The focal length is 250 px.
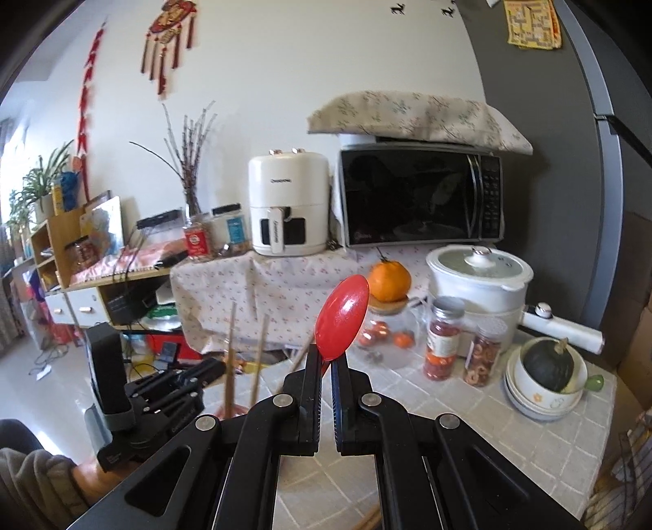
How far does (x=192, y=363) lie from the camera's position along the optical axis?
891mm

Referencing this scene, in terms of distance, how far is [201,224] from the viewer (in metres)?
0.67

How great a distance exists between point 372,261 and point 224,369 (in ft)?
1.65

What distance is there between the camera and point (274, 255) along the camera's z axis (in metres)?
0.70

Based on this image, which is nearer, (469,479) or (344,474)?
(469,479)

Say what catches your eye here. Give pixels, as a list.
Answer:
- red spoon (341,318)

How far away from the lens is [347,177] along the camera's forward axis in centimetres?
55.0

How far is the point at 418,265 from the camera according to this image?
2.207ft

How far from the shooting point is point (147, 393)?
0.640 feet

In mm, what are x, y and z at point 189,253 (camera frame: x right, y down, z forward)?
(-438, -106, 707)

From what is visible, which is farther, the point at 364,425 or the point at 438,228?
the point at 438,228

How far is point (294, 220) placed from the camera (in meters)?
0.65

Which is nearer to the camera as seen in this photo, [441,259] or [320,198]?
[441,259]

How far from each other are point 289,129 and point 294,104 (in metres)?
0.11

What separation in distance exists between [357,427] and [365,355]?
1.481 ft

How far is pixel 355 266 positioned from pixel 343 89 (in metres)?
0.67

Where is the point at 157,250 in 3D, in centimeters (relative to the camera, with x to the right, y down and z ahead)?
(-64.7, -13.9, 78.9)

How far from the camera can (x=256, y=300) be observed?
2.371 feet
